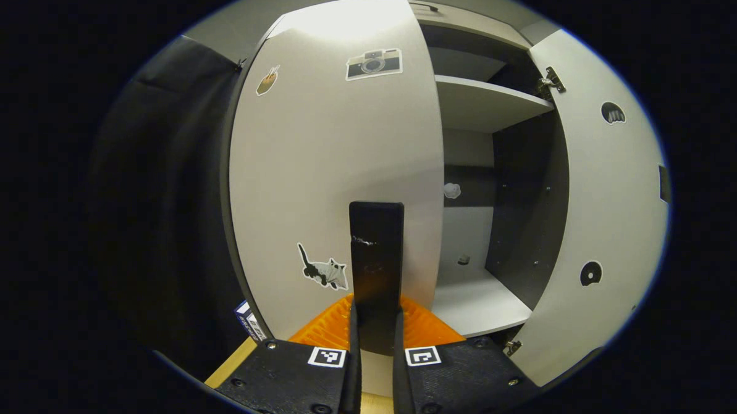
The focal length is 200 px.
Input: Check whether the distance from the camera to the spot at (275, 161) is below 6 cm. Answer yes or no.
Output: No.
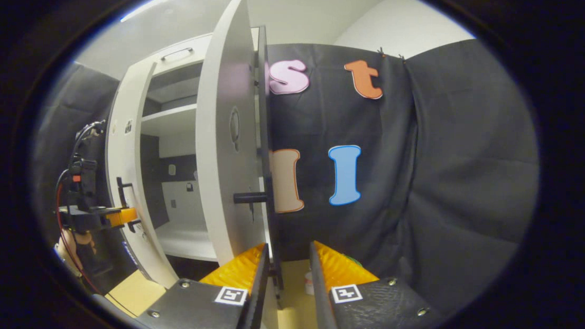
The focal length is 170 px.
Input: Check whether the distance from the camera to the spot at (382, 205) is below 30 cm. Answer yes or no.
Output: No.
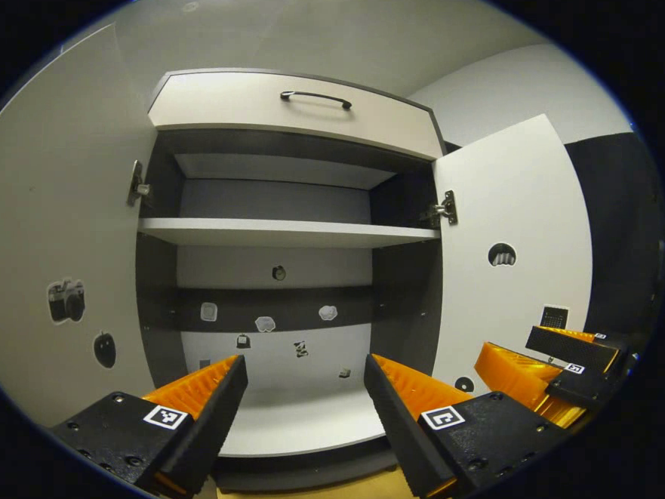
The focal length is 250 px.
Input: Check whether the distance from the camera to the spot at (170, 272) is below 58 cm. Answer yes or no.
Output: Yes.
